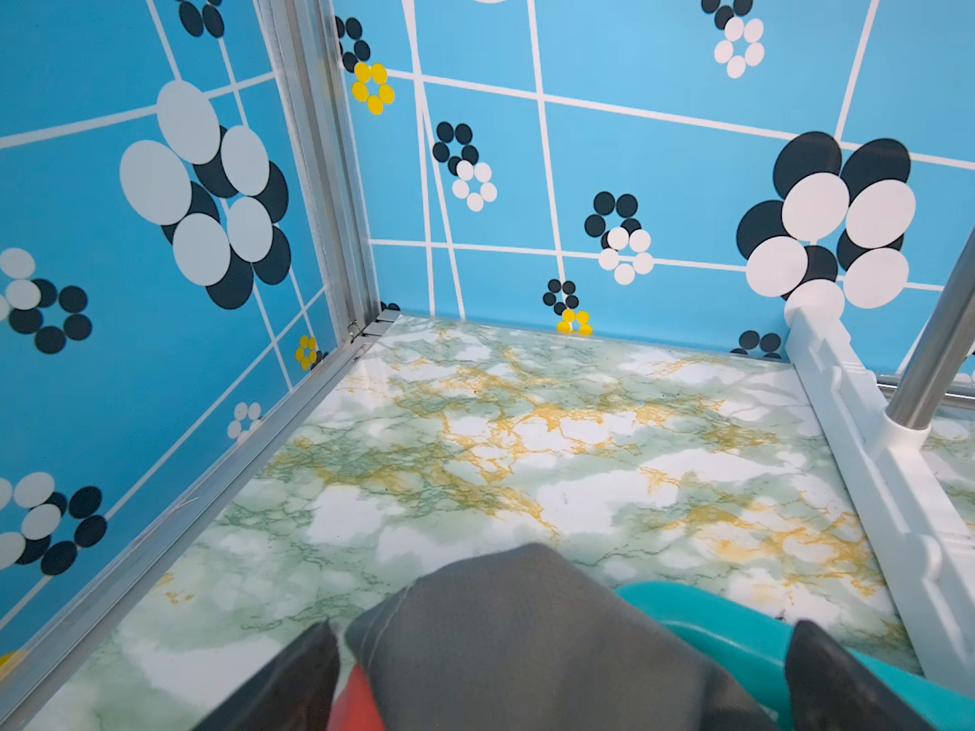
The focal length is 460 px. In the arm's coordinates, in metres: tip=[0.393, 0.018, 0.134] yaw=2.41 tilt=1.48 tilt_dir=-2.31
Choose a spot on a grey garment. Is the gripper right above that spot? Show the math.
Grey garment: at (534, 697)
Going straight down, the gripper lands at: (551, 659)
Error right in the picture ≈ -0.004 m
Error up in the picture ≈ -0.006 m
Picture right, in the arm's axes = (cos(yaw), sin(yaw)) = (cos(2.41), sin(2.41)) = (-0.744, 0.668)
Picture up, in the arm's axes = (-sin(yaw), cos(yaw)) = (-0.668, -0.744)
Move = error right × picture right + error up × picture up = -0.004 × (-0.744, 0.668) + (-0.006) × (-0.668, -0.744) = (0.007, 0.002) m
Goal = tip + move = (0.393, 0.018) + (0.007, 0.002) = (0.400, 0.020) m
Length of the move = √(0.007² + 0.002²) = 0.007 m
Lined up (within 0.02 m)? 0.007 < 0.02, so yes
